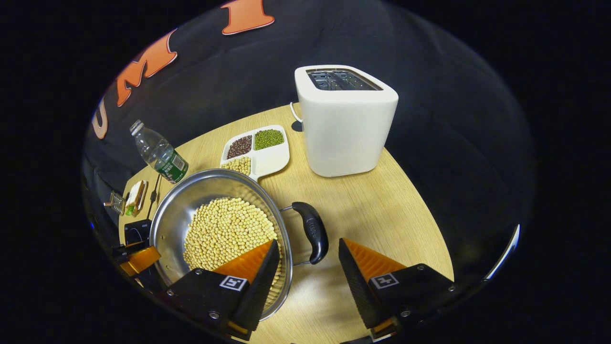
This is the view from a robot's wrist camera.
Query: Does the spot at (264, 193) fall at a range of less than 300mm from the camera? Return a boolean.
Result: true
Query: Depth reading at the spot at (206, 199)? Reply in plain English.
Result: Close to 240mm.
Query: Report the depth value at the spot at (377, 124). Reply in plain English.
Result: Around 162mm.
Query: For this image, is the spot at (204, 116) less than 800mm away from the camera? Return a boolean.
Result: true
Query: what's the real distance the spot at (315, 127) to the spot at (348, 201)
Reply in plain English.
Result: Around 136mm.
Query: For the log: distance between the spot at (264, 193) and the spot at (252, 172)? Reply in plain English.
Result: 103mm or so.
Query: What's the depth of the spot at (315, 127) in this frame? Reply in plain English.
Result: Approximately 172mm.
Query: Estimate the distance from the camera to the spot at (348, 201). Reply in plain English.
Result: I'd say 229mm.
